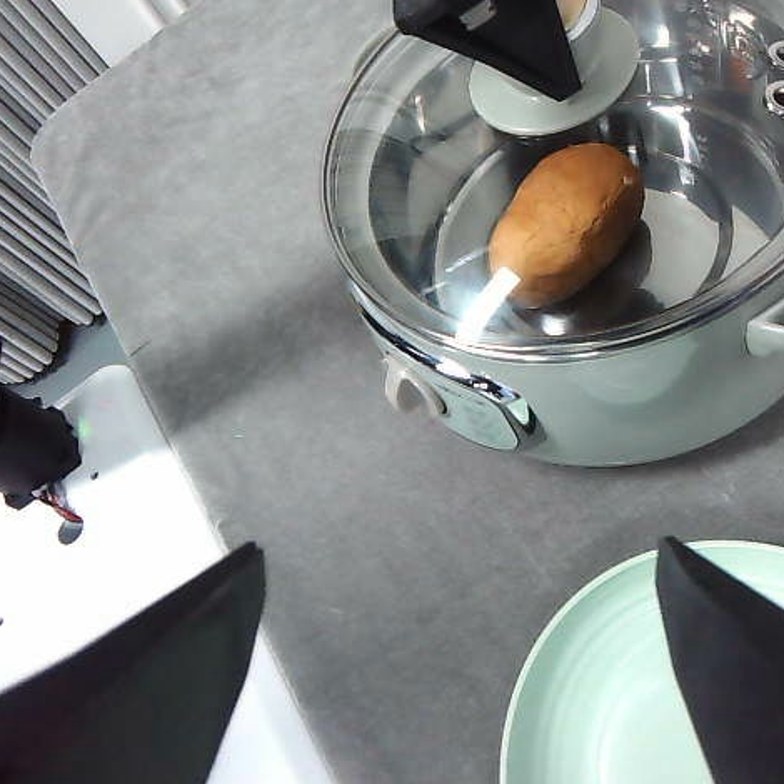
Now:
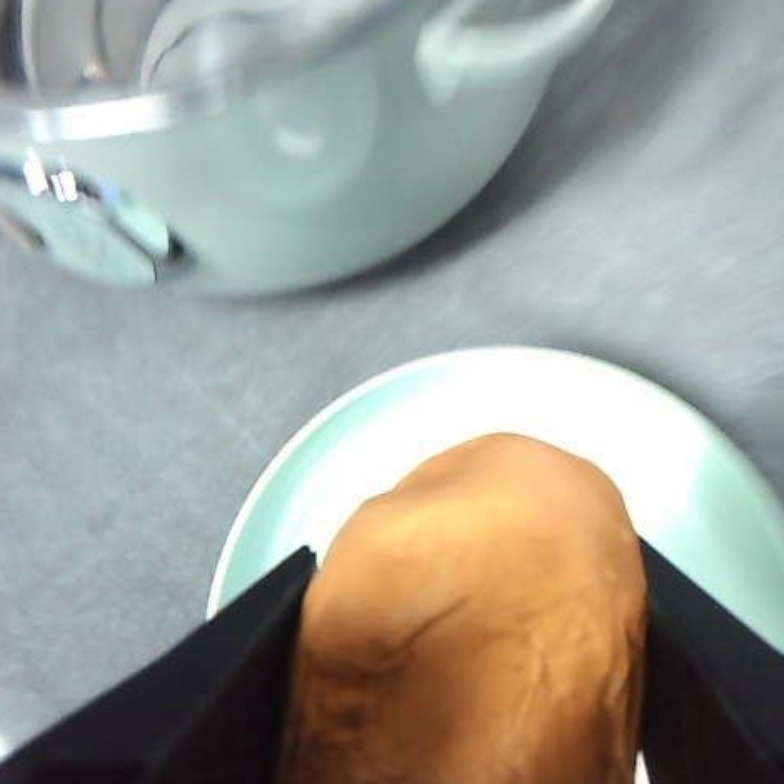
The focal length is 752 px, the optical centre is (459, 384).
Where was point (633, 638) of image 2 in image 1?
on the gripper
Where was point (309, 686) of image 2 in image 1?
on the gripper
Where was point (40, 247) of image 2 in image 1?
[440, 416]
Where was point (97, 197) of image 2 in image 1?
[494, 389]
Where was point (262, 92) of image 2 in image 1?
[629, 350]
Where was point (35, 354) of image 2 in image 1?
[397, 481]
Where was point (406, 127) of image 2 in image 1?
[717, 372]
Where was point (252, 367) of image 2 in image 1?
[554, 519]
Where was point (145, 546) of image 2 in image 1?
[456, 643]
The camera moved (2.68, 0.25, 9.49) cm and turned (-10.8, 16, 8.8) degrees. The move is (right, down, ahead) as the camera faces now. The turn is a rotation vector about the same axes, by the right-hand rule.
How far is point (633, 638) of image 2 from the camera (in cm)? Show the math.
Match in image 1: it moves with the camera, so can't triangulate
Depth ≈ 8.8 cm
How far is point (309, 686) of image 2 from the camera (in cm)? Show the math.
Match in image 1: it moves with the camera, so can't triangulate
Depth ≈ 8.2 cm
